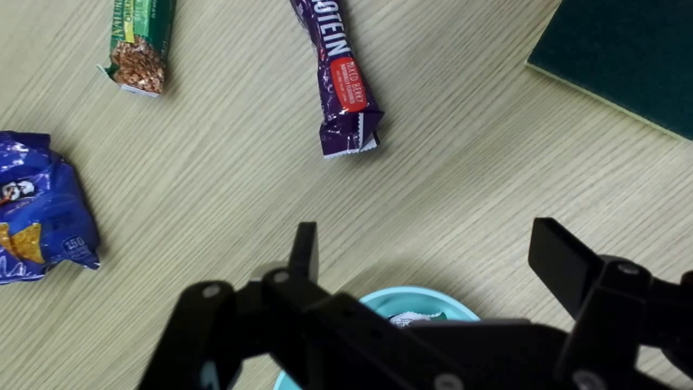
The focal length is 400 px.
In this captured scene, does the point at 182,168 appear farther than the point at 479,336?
Yes

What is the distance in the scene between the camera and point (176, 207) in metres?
0.34

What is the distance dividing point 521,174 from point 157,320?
325 mm

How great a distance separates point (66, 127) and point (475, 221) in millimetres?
363

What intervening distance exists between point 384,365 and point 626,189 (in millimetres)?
257

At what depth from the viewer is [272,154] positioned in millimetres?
314

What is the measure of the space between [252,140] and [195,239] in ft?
0.33

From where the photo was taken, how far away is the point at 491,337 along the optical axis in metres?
0.09

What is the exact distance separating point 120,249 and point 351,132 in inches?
9.52

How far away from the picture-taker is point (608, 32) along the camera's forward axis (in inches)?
9.33

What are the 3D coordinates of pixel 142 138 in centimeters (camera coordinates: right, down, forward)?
(-17.9, -4.4, 34.1)

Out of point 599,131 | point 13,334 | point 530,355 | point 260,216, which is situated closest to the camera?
point 530,355

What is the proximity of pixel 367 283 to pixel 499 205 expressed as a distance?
11.3cm

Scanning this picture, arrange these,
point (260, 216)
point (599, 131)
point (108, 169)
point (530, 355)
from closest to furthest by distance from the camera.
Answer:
point (530, 355) → point (599, 131) → point (260, 216) → point (108, 169)

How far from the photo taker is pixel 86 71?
1.143ft

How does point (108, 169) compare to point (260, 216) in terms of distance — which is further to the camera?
point (108, 169)

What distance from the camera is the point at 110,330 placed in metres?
0.36

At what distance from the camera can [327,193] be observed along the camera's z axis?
1.005 ft

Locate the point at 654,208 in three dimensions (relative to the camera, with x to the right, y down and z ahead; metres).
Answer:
(0.197, 0.012, 0.256)

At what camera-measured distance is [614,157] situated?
10.20 inches

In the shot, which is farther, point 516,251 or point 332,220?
point 332,220

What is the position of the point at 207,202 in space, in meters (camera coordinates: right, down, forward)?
(-0.119, 0.010, 0.331)

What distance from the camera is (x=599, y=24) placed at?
9.36 inches
